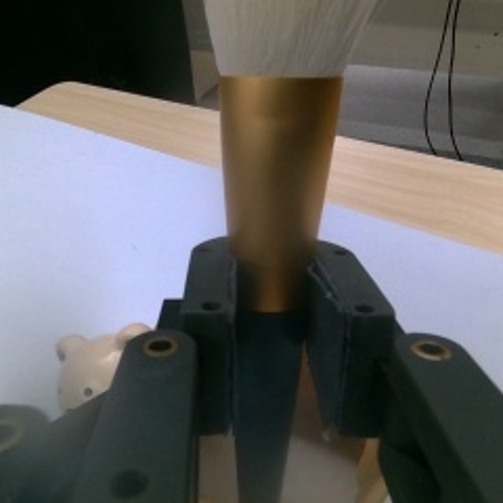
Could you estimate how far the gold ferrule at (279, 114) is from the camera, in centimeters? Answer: 7.4 cm.
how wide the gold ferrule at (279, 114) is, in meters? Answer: 0.018 m.
